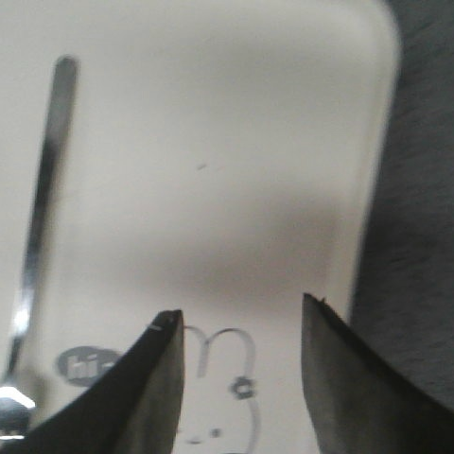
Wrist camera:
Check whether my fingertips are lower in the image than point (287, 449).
No.
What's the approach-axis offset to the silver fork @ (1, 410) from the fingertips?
In the pointing direction, the distance still to close between the jaws and the silver fork @ (1, 410) is 5.5 cm.
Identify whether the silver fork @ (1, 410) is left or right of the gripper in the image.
To reach the silver fork @ (1, 410), the hand has to go left.
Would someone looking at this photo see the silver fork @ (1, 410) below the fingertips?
Yes.
